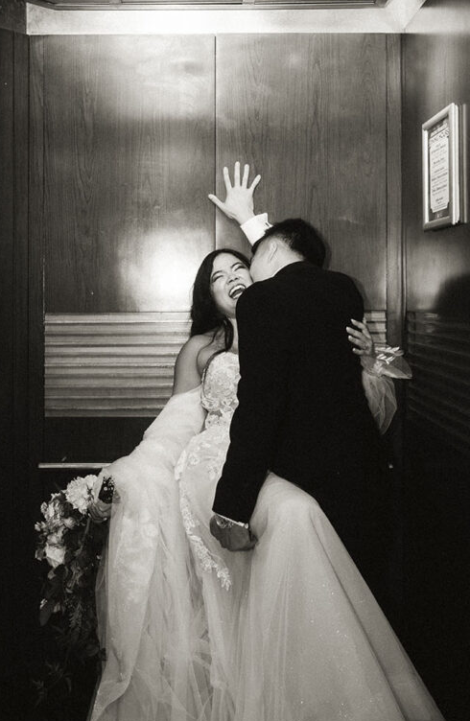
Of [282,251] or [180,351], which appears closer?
[282,251]

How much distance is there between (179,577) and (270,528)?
15.8 inches

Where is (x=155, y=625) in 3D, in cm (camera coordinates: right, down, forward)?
(-24, 81, 239)

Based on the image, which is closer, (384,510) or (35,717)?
(384,510)

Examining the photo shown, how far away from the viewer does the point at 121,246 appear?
351 centimetres

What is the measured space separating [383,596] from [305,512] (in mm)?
616

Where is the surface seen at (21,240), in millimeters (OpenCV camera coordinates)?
(-956, -541, 3500)

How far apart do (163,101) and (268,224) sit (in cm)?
74

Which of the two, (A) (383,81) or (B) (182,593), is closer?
(B) (182,593)

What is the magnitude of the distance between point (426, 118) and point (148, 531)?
6.20 feet

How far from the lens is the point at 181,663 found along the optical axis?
2313 mm

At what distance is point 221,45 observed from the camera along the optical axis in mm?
3467

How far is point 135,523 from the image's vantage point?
248 centimetres

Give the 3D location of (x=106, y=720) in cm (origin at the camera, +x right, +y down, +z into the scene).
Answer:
(-39, 109, 238)

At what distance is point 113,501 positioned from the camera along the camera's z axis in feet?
8.26

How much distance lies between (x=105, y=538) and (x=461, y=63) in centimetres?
196

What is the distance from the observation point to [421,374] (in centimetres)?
310

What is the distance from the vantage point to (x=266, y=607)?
2127 mm

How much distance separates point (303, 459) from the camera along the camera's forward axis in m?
2.32

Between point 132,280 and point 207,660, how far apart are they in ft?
5.79

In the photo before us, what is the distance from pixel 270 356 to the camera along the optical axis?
223 centimetres
